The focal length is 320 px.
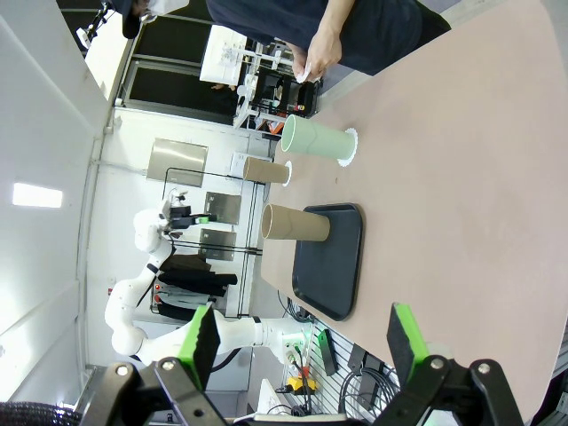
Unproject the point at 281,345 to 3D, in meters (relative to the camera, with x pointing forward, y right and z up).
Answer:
(1.139, -0.014, -0.459)

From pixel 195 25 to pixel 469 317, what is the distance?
219.29 inches

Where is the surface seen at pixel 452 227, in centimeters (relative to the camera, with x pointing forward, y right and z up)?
(43.0, 24.8, -0.6)

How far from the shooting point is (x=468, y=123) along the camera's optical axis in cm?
41.0

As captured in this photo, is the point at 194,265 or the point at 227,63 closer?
the point at 227,63

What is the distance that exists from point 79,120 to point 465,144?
3956mm

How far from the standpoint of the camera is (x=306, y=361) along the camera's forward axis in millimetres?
1108

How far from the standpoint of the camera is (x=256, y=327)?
1129mm

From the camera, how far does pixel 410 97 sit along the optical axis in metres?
0.545

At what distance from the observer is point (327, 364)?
0.964 meters

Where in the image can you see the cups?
[315,141]

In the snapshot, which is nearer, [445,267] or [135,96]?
[445,267]

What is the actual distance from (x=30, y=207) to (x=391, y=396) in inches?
124.59

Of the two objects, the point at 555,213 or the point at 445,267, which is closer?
the point at 555,213

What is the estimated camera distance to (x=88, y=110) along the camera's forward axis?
324.2 centimetres

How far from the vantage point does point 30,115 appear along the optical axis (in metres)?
1.982

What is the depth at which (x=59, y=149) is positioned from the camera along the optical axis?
2736 millimetres

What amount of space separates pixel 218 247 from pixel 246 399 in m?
2.509
